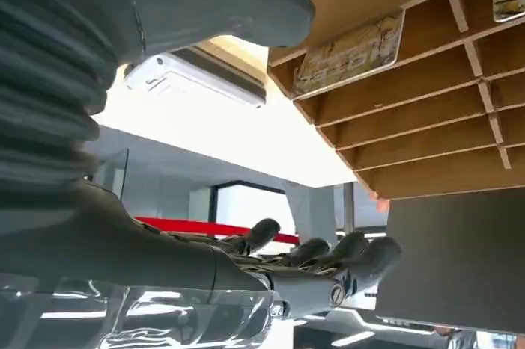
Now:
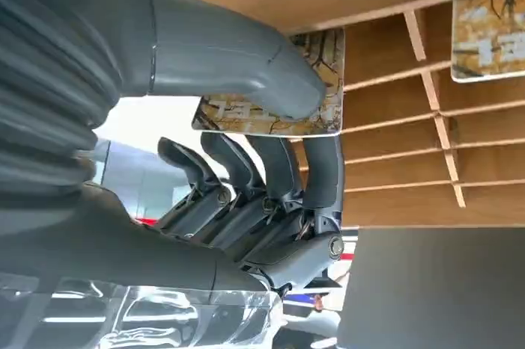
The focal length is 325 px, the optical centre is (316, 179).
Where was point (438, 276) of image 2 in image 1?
[472, 242]
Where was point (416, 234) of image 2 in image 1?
[447, 204]
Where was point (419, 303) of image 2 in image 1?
[455, 268]
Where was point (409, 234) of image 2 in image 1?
[440, 205]
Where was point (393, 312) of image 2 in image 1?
[430, 278]
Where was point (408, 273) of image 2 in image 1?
[442, 241]
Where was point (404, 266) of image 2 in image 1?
[437, 235]
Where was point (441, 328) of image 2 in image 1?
[479, 289]
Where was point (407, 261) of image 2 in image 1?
[441, 230]
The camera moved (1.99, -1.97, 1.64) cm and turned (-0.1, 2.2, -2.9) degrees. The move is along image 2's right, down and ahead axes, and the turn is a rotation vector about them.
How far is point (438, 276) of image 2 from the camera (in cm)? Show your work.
In image 1: (472, 242)
Lens distortion: small
Without the rotation = (472, 242) rotated by (0.1, -2.2, 2.9) degrees = (454, 248)
Parallax in y = 248 - 276 = -28 px
Pixels from centre = 248 - 179 = 69 px
Depth = (focal length * move down - pixels from centre * move ahead) / parallax = (325 * (-1.97) - 69 * 1.64) / (-28) = (-640.25 - 113.16) / (-28) = -753.41 / (-28) = 26.9 cm
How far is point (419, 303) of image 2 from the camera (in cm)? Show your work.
In image 1: (455, 268)
Lens distortion: small
Without the rotation = (455, 268) rotated by (0.1, -2.2, 2.9) degrees = (436, 273)
Parallax in y = 273 - 303 = -30 px
Pixels from centre = 273 - 179 = 94 px
Depth = (focal length * move down - pixels from centre * move ahead) / parallax = (325 * (-1.97) - 94 * 1.64) / (-30) = (-640.25 - 154.16) / (-30) = -794.41 / (-30) = 26.5 cm
